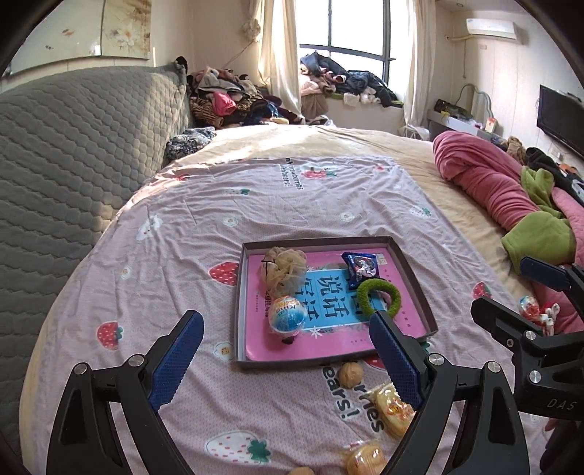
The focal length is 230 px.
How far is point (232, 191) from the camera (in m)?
0.610
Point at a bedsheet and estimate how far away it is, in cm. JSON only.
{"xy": [187, 223], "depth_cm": 50.9}
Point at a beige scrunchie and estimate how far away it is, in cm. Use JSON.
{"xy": [283, 271], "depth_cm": 35.7}
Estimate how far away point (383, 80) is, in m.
2.473
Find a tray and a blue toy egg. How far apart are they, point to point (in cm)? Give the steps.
Tray: at (339, 338), depth ~ 31.2 cm
Blue toy egg: at (287, 314), depth ~ 28.5 cm
Offset across the image ~ 9.2 cm
Depth offset = 31.2 - 28.5 = 2.7 cm
Straight-line distance = sqrt(offset across the image**2 + depth offset**2) = sqrt(9.2**2 + 2.7**2) = 9.6 cm
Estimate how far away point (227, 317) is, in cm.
34.2
